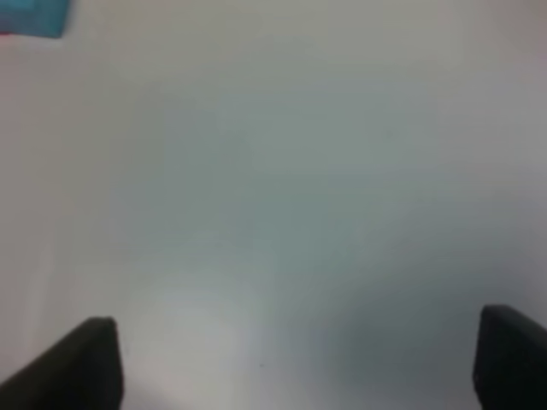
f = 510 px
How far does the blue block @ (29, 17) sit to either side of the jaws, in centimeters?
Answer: 16.4 cm left
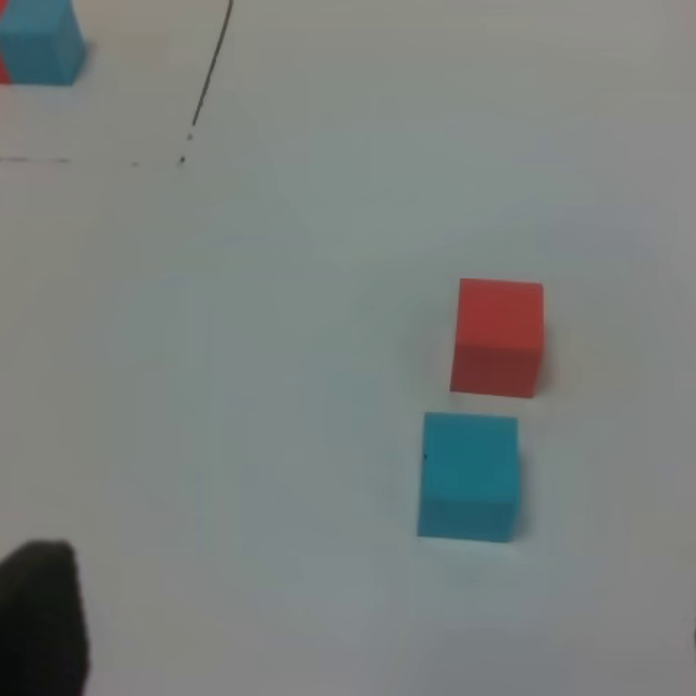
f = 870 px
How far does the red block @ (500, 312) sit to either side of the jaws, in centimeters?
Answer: 6.5 cm right
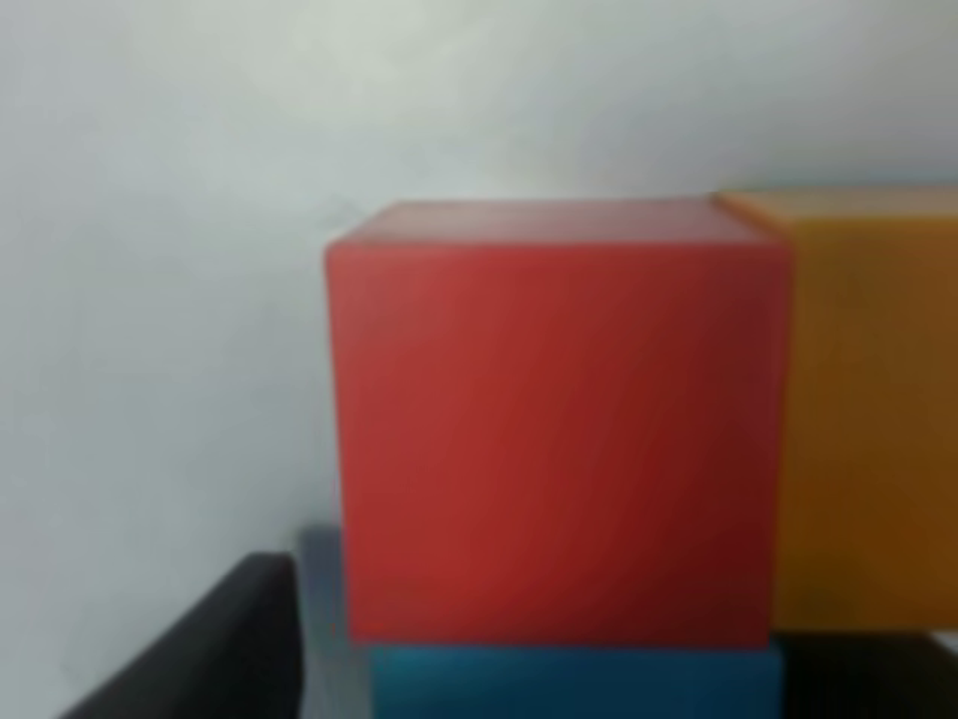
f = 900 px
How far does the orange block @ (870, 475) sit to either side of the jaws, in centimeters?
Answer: 3.4 cm right
